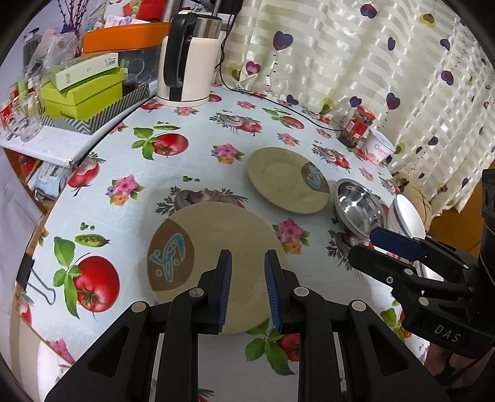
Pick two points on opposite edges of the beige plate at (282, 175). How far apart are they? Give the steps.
Real size ~ 14.7 cm
Edge pixels: (249, 157), (326, 203)
Size in pixels = sqrt((326 - 249)**2 + (203 - 157)**2) = 90 px
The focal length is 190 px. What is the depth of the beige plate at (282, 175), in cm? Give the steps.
Distance from the camera = focal length * real size / size in pixels = 190 * 14.7 / 90 = 31.0 cm
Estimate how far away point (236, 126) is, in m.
0.389
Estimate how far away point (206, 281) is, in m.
0.089
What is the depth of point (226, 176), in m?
0.290
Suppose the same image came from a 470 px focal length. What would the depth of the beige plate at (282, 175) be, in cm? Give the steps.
Distance from the camera = focal length * real size / size in pixels = 470 * 14.7 / 90 = 76.8 cm
